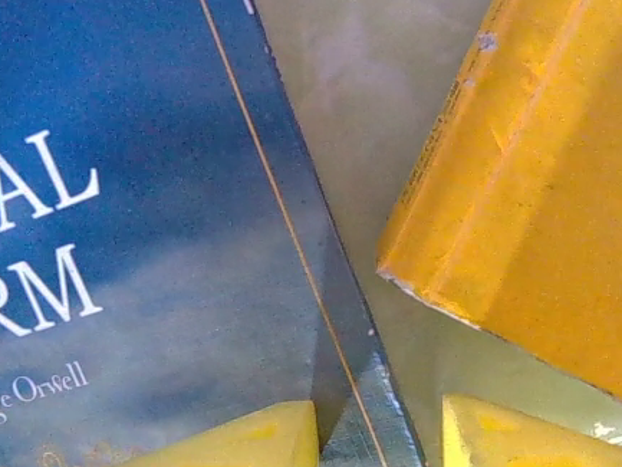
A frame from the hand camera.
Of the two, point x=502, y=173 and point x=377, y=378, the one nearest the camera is point x=502, y=173.
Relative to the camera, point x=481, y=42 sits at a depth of 75mm.
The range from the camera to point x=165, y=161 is 94mm.
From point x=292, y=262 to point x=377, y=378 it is 26mm.
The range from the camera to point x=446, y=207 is 79mm.
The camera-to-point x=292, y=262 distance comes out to 95mm.
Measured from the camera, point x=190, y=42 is 89mm away.
